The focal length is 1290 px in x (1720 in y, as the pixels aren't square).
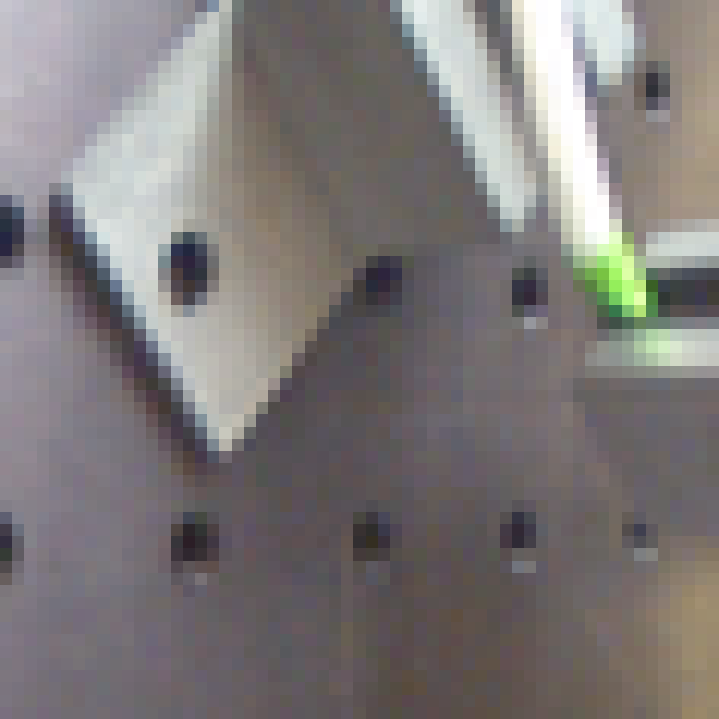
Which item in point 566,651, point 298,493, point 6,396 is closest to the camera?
point 6,396

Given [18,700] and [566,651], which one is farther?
[566,651]

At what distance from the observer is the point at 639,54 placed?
18.4 cm

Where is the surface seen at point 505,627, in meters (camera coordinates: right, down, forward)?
(0.020, 0.027, 0.171)

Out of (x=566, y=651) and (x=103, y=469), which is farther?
(x=566, y=651)

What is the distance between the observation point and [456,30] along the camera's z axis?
128 millimetres

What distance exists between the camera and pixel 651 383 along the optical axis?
12.6cm

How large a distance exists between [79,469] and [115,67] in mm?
33

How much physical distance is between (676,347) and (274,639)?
0.180 ft

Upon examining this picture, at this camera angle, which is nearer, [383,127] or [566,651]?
[383,127]

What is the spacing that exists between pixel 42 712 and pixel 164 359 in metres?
0.032

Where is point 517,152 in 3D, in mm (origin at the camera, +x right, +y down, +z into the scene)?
(16, -16, 133)

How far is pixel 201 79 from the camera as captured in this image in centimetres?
13.9

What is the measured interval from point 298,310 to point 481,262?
1.22 inches

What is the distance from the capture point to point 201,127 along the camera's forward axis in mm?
139

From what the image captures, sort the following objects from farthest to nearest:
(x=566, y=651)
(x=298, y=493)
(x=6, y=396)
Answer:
1. (x=566, y=651)
2. (x=298, y=493)
3. (x=6, y=396)

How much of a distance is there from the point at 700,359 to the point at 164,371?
0.057 m

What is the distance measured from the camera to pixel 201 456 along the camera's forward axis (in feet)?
0.471

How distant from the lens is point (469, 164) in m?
0.130

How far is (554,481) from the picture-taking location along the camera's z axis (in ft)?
0.575

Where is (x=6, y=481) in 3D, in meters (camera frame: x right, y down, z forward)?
(-0.037, 0.010, 0.130)

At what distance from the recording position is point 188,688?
143 millimetres

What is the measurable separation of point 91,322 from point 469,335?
2.07 inches
